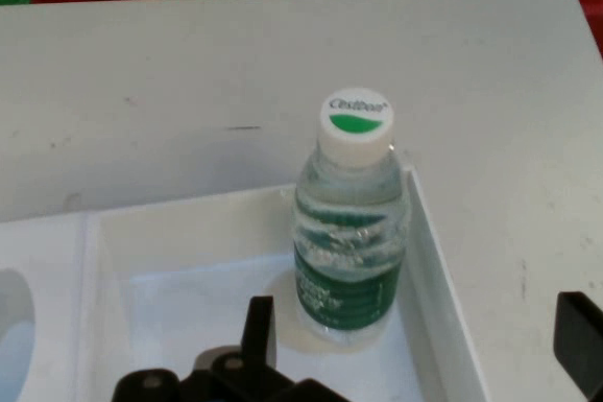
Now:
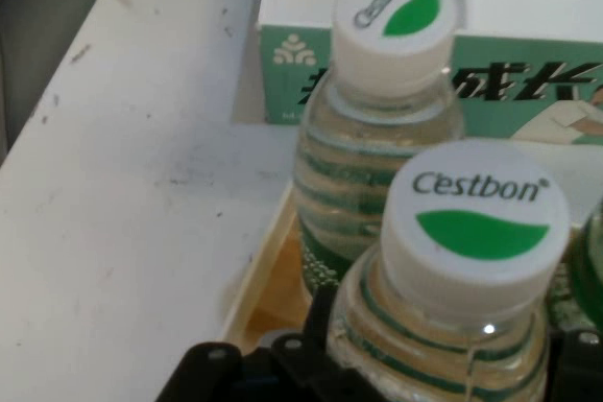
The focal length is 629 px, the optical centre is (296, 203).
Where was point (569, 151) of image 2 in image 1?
out of view
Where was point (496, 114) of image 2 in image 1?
out of view
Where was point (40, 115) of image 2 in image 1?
out of view
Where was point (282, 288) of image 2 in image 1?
out of view
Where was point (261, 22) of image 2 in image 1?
out of view
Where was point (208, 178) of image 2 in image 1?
out of view
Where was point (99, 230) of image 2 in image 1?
out of view
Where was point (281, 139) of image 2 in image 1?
out of view
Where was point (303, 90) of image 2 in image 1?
out of view
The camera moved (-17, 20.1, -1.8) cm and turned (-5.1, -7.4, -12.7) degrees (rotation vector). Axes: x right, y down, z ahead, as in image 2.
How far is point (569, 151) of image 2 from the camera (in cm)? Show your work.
In image 1: out of view, so can't triangulate
Estimated depth ≈ 36.8 cm
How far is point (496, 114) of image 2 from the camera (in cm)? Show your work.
In image 1: out of view, so can't triangulate
Estimated depth ≈ 35.6 cm
